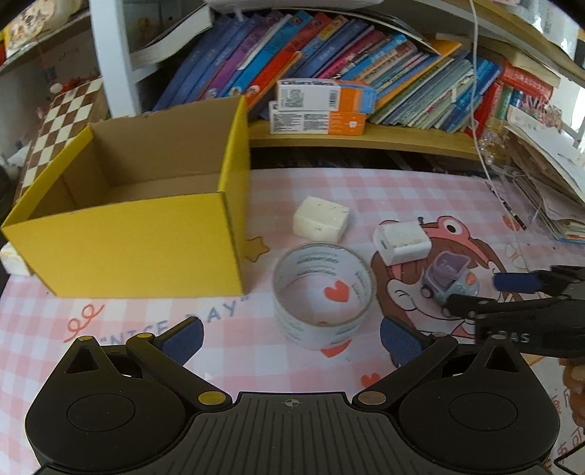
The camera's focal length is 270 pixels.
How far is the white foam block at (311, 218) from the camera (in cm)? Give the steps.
Physical size ≈ 5.5 cm
Opposite edges: (294, 213), (345, 228)
Apparent size = sqrt((345 - 294)^2 + (228 - 213)^2) = 53 px
Distance = focal length * physical size / apparent size = 270 * 5.5 / 53 = 28.0 cm
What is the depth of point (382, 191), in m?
0.36
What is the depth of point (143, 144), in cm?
31.9
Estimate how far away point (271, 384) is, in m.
0.20
